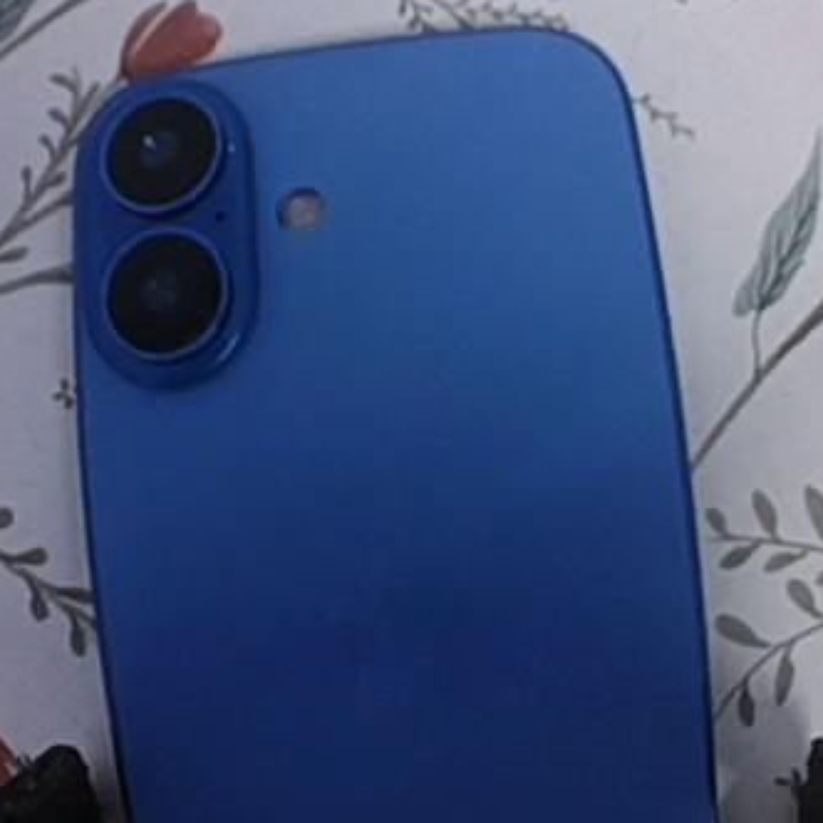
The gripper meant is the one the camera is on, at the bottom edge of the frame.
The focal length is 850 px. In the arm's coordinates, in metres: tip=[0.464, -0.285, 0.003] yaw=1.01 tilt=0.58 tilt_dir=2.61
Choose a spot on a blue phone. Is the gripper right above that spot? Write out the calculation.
Blue phone: pixel (395, 568)
Spot straight below the gripper: (449, 805)
Gap right in the picture ≈ -0.006 m
Gap up in the picture ≈ 0.030 m
Picture right, in the arm's axes = (cos(yaw), sin(yaw)) = (cos(1.01), sin(1.01)) = (0.532, 0.847)
Picture up, in the arm's axes = (-sin(yaw), cos(yaw)) = (-0.847, 0.532)
Move = gap right * picture right + gap up * picture up = -0.006 * (0.532, 0.847) + 0.030 * (-0.847, 0.532) = (-0.029, 0.011) m
Goal = tip + move = (0.464, -0.285) + (-0.029, 0.011) = (0.435, -0.274) m
Length of the move = sqrt((-0.029)^2 + 0.011^2) = 0.031 m
Lined up (within 0.02 m)? 0.031 >= 0.02, so no
